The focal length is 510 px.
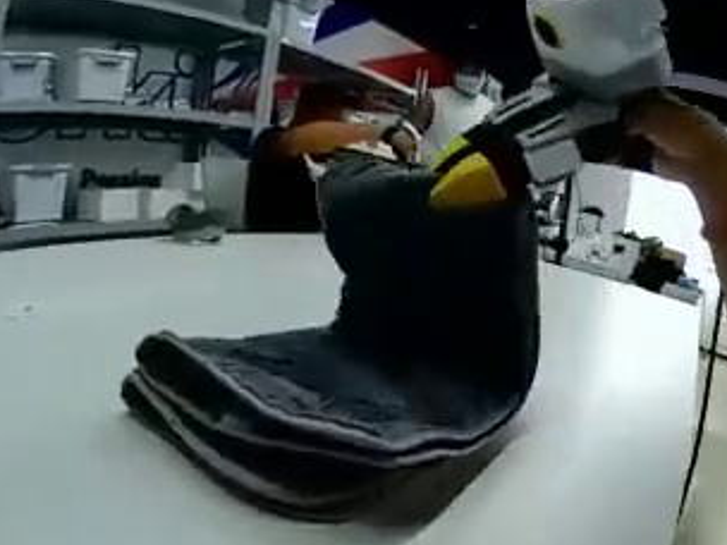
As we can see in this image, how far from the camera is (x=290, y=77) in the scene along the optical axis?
3.675m

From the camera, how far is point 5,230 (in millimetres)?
1750

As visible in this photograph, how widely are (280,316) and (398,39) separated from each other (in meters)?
4.841

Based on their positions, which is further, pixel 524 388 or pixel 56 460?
pixel 524 388

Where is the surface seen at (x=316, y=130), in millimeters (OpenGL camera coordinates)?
(-147, 469, -1601)

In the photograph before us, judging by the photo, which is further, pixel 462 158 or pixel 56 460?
pixel 462 158

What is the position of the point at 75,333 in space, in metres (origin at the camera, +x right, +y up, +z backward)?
(-0.256, -0.041, -0.397)

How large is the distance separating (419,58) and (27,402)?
529.1 cm

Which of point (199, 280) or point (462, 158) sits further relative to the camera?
point (199, 280)

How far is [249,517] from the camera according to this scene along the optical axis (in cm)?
18.7

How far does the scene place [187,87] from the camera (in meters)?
3.068

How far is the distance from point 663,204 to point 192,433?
240.76 inches

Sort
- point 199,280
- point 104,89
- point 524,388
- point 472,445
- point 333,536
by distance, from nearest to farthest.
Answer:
point 333,536, point 472,445, point 524,388, point 199,280, point 104,89

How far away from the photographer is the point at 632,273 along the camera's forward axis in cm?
325.1

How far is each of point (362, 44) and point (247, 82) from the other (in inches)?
57.99

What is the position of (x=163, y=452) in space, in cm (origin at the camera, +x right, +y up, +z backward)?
(-10.1, -8.6, -22.8)

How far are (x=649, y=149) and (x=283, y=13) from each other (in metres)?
3.037

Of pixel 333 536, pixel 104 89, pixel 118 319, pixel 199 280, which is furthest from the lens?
pixel 104 89

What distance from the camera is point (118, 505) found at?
17.9cm

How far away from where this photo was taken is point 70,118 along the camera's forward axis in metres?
2.433

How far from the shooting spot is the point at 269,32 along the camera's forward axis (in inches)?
104.25

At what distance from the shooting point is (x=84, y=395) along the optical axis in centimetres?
27.7

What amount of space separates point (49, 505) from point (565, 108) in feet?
1.190
